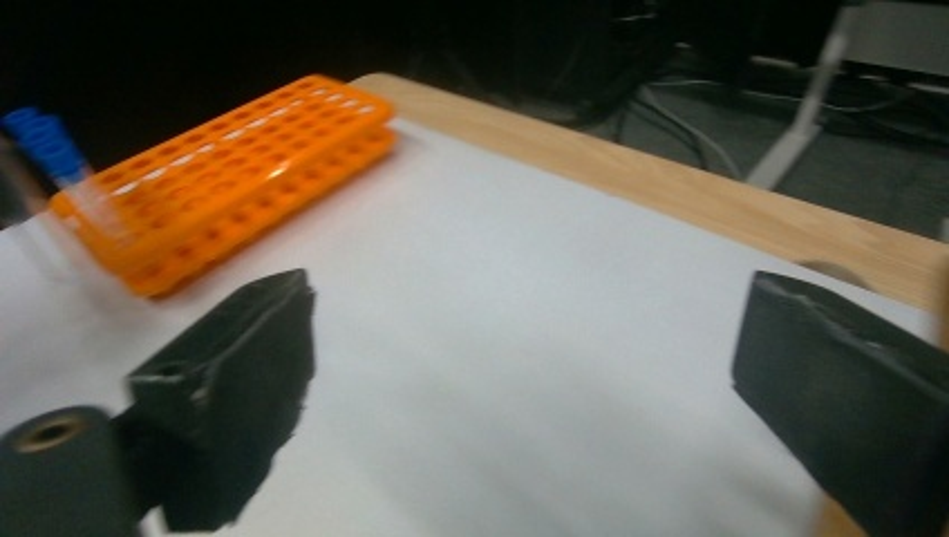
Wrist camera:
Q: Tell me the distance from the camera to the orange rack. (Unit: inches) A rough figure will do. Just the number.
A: 14
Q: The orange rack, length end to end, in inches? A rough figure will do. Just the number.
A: 9
